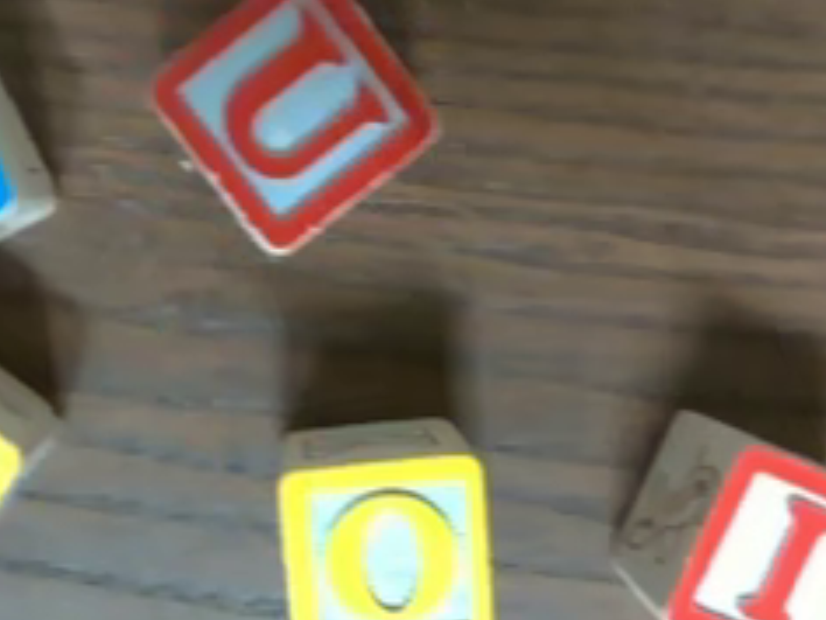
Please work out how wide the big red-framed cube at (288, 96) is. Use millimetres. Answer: Around 30 millimetres across.
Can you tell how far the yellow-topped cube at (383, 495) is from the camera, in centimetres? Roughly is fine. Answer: Somewhere near 16 centimetres.
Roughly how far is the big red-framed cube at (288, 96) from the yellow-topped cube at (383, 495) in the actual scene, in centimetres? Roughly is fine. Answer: Looks like 6 centimetres.
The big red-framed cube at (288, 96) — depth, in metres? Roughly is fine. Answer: Around 0.15 metres.
